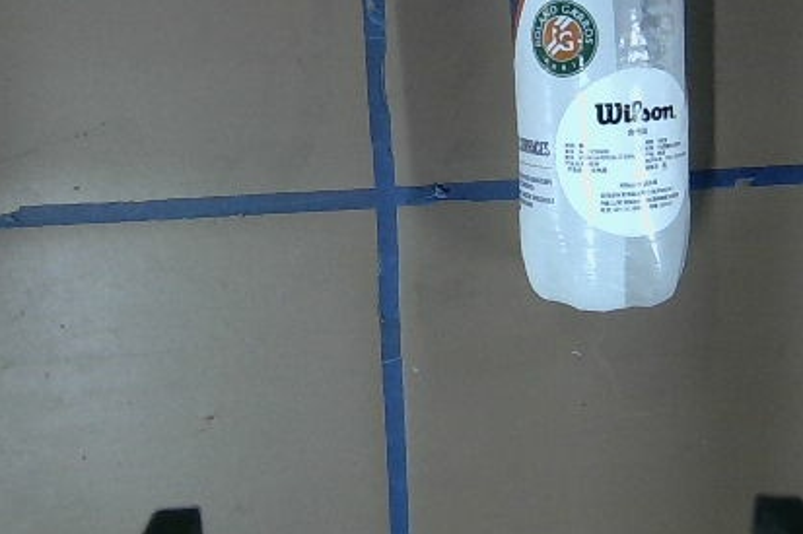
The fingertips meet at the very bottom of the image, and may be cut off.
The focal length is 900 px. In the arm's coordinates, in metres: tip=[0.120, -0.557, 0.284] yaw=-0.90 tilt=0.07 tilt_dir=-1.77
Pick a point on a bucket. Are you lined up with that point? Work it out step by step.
Bucket: at (599, 131)
Going straight down, the gripper lands at: (406, 233)
Gap right in the image ≈ 0.076 m
Gap up in the image ≈ 0.054 m
Image right, in the arm's axes = (cos(yaw), sin(yaw)) = (cos(-0.90), sin(-0.90)) = (0.622, -0.783)
Image up, in the arm's axes = (-sin(yaw), cos(yaw)) = (0.783, 0.622)
Move = gap right · image right + gap up · image up = 0.076 · (0.622, -0.783) + 0.054 · (0.783, 0.622) = (0.090, -0.026) m
New position = tip + move = (0.120, -0.557) + (0.090, -0.026) = (0.210, -0.583) m
Distance to move = √(0.090² + (-0.026)²) = 0.094 m
Lined up (within 0.02 m)? 0.094 ≥ 0.02, so no
